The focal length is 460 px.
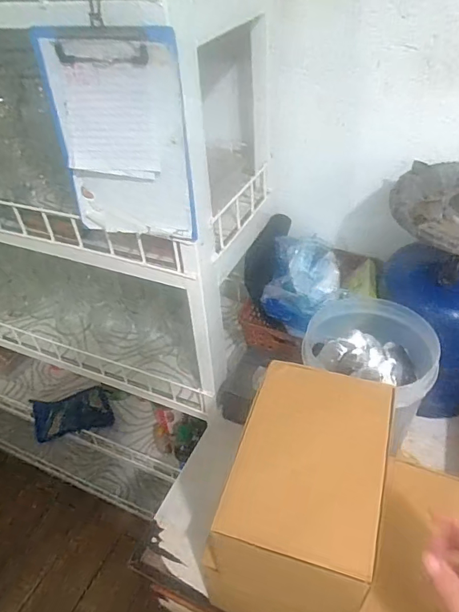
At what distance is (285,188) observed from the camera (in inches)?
34.36

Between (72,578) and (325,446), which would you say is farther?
(72,578)

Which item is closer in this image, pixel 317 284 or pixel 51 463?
pixel 317 284

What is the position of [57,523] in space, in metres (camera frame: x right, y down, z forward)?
(-0.544, 0.686, 1.451)

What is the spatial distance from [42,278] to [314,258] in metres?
0.60

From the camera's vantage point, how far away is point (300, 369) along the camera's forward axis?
20.68 inches

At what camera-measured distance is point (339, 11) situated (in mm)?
633

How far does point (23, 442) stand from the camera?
5.481 feet

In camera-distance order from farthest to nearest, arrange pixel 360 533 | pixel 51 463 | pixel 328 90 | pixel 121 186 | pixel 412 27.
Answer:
pixel 51 463
pixel 328 90
pixel 412 27
pixel 121 186
pixel 360 533

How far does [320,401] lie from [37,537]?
4.316 feet

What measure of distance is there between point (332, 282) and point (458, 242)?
289 millimetres

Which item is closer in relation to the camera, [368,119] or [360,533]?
[360,533]

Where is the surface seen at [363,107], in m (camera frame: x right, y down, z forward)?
(0.214, -0.316, 0.731)

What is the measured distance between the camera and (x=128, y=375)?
2.878 feet

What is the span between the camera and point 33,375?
1312 mm

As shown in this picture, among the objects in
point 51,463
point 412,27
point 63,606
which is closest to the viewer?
point 412,27

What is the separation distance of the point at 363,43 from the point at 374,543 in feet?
2.11

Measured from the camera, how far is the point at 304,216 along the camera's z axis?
0.90 meters

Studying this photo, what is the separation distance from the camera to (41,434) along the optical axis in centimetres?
112.7

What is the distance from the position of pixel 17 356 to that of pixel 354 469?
1.13 meters

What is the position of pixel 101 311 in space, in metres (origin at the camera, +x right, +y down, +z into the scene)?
(-0.280, 0.012, 1.008)

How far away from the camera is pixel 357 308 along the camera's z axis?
2.141 ft

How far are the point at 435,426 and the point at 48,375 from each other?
40.48 inches
